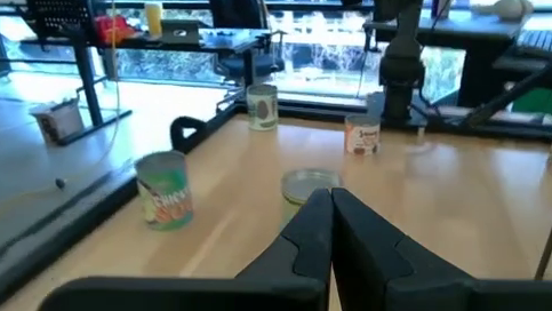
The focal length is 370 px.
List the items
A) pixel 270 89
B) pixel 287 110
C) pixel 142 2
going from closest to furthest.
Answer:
pixel 270 89 → pixel 287 110 → pixel 142 2

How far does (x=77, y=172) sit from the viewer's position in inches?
96.85

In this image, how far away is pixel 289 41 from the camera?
327.9 cm

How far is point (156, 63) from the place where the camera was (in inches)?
147.43

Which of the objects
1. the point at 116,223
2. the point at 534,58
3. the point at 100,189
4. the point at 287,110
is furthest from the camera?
the point at 100,189

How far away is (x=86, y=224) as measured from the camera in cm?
48.9

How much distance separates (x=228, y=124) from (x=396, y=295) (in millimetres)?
782

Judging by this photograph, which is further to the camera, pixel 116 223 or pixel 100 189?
pixel 100 189

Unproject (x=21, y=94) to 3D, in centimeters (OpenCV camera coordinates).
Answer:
(-246.4, -59.6, 364.0)

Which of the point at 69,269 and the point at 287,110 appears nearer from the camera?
the point at 69,269

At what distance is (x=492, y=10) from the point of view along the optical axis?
1273 mm

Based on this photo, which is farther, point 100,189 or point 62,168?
point 62,168

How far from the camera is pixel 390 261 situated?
0.064m

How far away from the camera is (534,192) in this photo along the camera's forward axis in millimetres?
544

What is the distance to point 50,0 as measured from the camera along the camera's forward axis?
7.160ft

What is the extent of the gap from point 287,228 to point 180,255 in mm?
398

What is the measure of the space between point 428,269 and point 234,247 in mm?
412

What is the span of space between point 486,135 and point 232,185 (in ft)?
1.708

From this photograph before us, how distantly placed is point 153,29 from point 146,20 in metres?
0.122

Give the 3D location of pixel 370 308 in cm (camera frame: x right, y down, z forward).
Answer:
(1.7, 2.7, 6.6)

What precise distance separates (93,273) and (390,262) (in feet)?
1.435

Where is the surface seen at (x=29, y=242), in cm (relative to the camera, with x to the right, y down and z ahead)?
(-118.9, 42.0, 184.2)

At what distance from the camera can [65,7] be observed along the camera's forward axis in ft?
7.169
